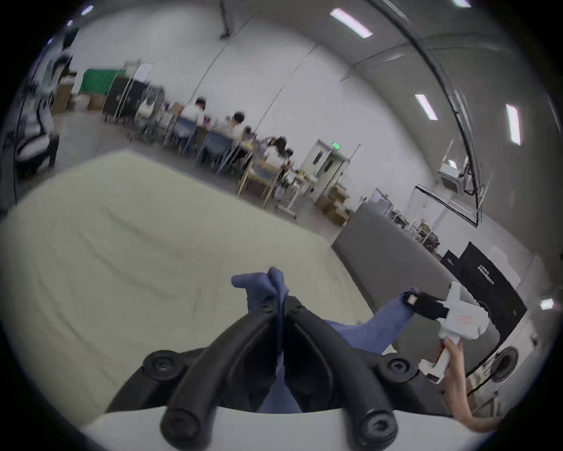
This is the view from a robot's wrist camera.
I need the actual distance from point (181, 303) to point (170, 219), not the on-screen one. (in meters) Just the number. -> 0.41
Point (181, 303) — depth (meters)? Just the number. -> 0.39
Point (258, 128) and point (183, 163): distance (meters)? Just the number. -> 3.28
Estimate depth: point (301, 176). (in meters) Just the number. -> 3.16
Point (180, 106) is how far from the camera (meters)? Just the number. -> 2.67
